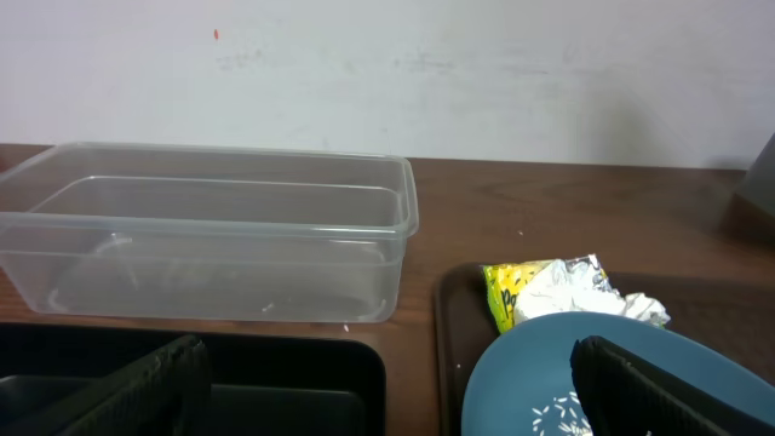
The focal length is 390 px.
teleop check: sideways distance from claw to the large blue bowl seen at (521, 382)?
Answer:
right 87 millimetres
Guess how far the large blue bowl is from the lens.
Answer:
257 millimetres
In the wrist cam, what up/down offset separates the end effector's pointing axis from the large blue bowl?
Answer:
down 137 millimetres
